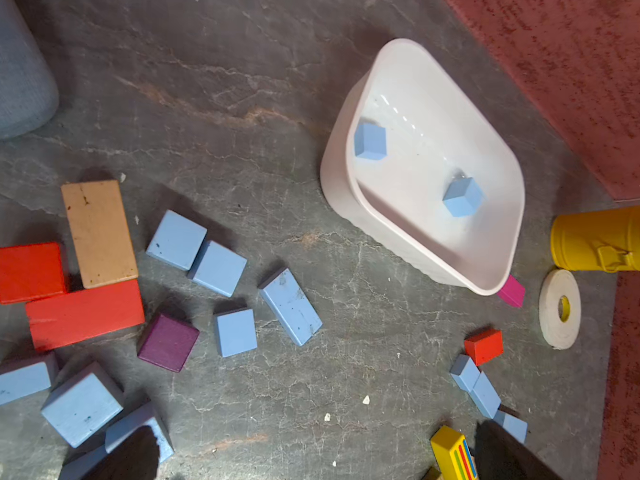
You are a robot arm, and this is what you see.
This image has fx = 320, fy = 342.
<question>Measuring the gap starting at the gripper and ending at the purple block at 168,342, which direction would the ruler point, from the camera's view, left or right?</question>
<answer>left</answer>
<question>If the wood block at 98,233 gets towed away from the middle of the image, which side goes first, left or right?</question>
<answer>left</answer>
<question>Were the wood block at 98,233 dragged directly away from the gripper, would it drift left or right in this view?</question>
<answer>left</answer>
